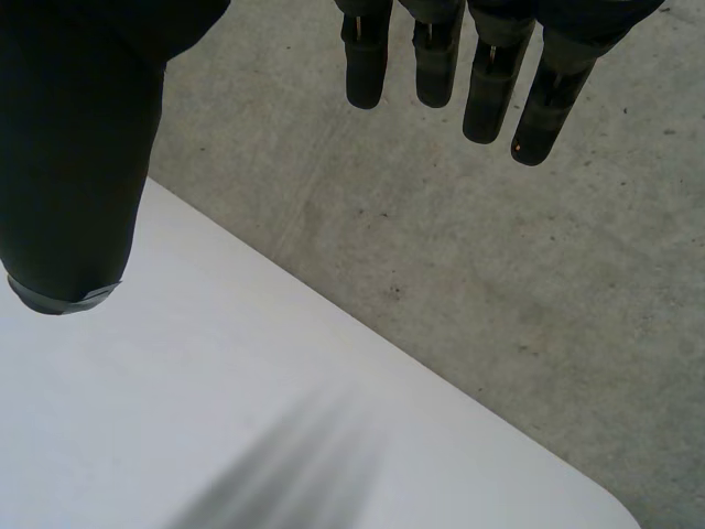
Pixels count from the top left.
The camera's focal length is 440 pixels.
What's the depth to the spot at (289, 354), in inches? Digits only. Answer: 19.7
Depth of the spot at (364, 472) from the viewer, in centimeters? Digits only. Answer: 38.8
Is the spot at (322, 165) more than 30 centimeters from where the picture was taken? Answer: yes
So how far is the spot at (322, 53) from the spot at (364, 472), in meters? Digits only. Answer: 0.589
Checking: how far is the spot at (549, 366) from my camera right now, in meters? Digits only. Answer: 0.620
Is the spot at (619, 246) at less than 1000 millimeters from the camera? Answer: yes
